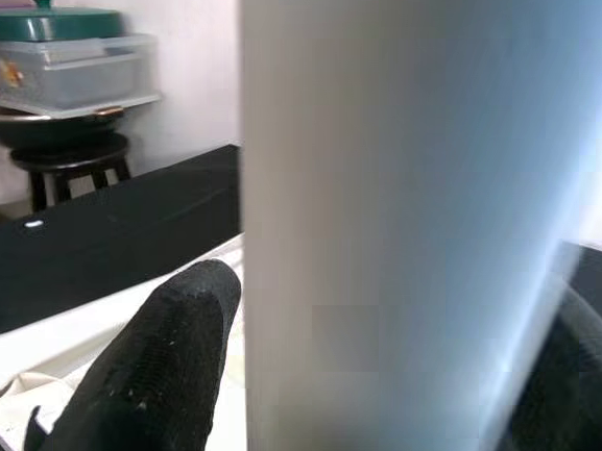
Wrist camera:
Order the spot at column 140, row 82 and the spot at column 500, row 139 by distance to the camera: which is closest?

The spot at column 500, row 139 is in front.

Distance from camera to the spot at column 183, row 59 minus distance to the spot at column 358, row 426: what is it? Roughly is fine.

I'd say 757 mm.

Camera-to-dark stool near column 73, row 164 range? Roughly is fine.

Looks like 918 mm.

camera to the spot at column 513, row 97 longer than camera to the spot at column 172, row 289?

No

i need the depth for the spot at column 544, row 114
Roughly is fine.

About 63 mm from the camera.

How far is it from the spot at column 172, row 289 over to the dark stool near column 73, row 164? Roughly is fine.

I get 967 mm.

